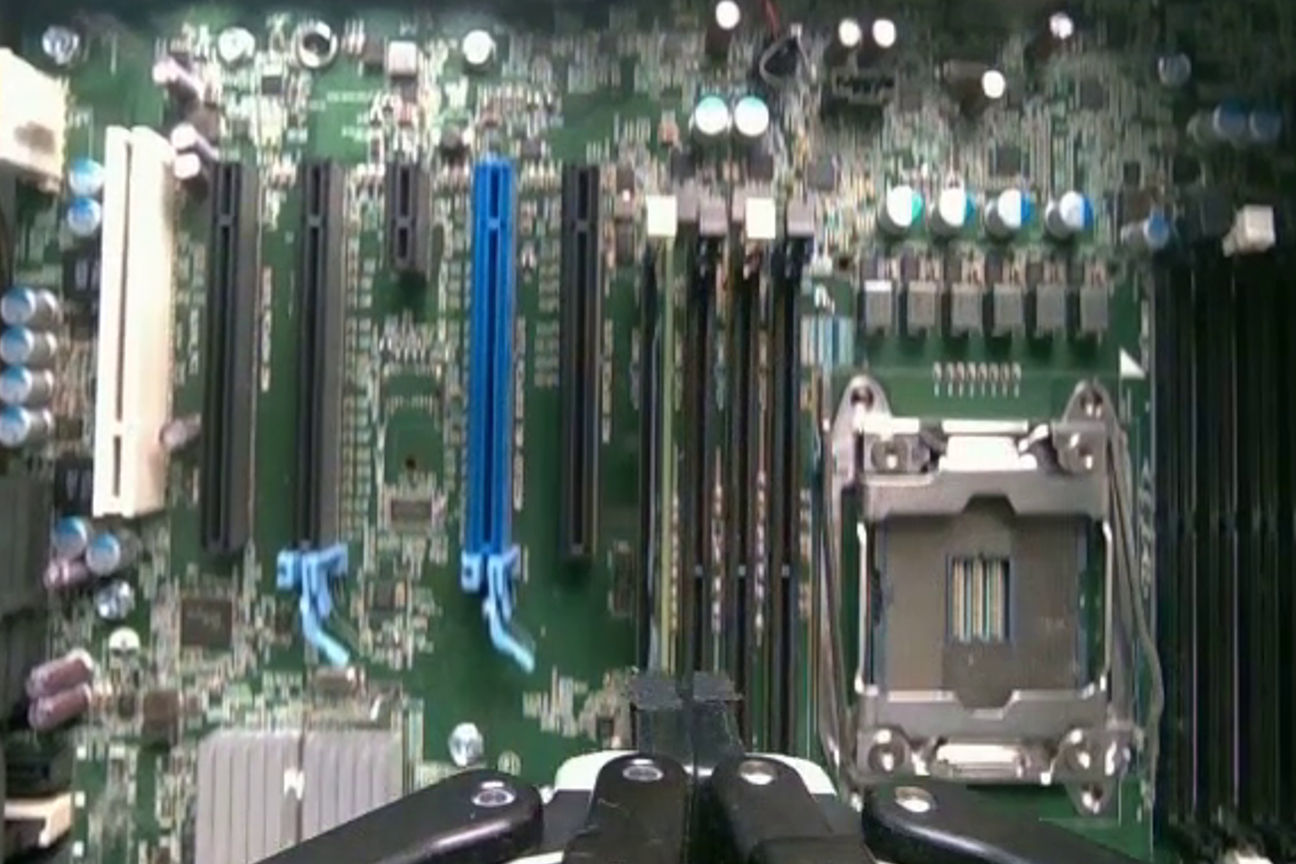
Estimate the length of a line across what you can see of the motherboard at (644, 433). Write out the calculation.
True size: about 29.0 cm
Edge pixels: (12, 450), (1219, 418)
Size in the image = sqrt((1219 - 12)^2 + (450 - 418)^2) = 1207 px
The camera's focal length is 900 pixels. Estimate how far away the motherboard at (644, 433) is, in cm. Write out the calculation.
Depth = focal length * true size / size in the image = 900 * 29.0 / 1207 = 21.6 cm
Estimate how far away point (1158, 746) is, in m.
0.214
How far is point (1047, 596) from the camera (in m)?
0.214
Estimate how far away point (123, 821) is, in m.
0.209
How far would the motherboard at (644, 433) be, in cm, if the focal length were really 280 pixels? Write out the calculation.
Depth = focal length * true size / size in the image = 280 * 29.0 / 1207 = 6.7 cm
